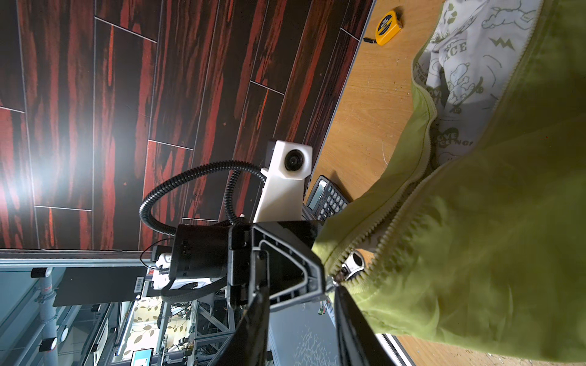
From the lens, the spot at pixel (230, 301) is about 16.7 cm away.
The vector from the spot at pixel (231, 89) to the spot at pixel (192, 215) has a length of 40.7 cm.
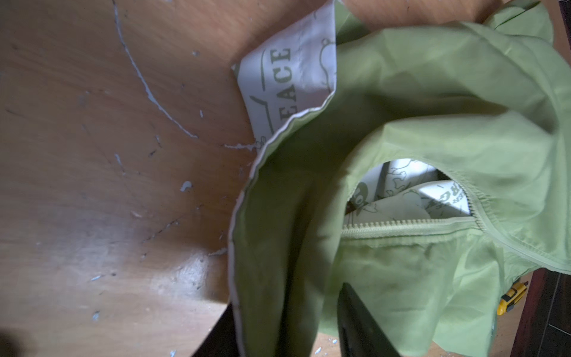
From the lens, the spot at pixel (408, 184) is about 15.5 cm away.
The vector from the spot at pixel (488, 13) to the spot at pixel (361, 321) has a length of 37.6 cm.
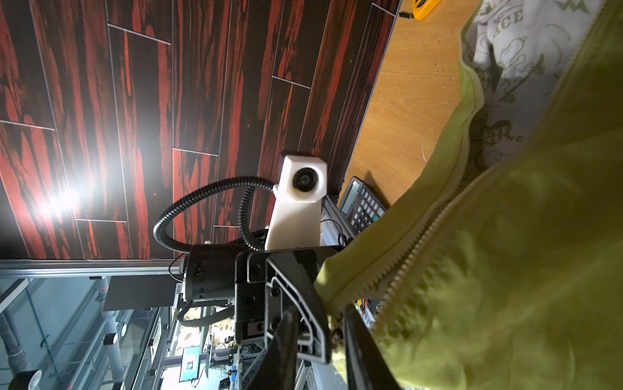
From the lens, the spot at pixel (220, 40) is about 51.1 cm away.
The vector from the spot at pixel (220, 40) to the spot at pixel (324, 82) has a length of 27.6 cm.
